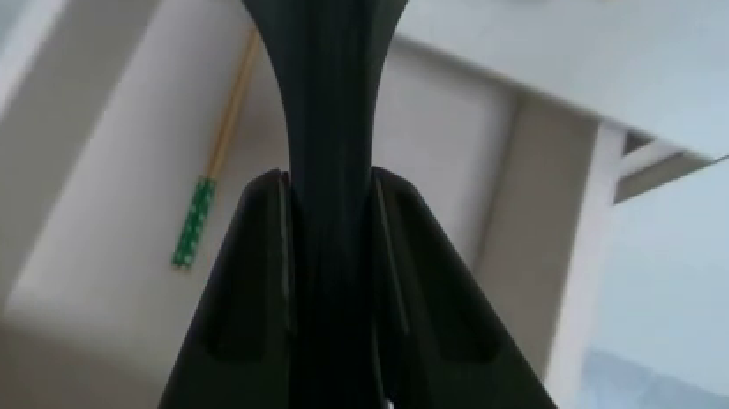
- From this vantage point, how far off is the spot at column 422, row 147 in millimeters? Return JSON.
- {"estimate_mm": 481}
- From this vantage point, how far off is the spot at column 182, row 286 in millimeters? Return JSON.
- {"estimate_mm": 407}
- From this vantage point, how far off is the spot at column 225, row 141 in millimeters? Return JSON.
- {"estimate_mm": 437}
